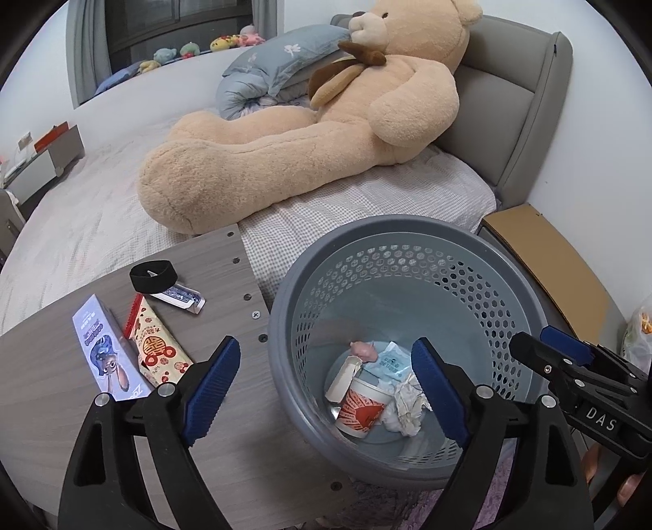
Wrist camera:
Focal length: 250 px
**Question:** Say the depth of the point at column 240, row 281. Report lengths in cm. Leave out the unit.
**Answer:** 23.9

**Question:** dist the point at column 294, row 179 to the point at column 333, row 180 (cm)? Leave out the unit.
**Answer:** 13.0

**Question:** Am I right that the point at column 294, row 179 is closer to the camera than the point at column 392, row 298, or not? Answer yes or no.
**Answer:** No.

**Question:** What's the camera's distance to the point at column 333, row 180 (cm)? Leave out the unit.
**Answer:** 55.2

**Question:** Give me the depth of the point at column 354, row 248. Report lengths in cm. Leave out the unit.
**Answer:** 26.9

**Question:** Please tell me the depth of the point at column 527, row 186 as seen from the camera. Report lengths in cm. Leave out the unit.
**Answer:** 63.1

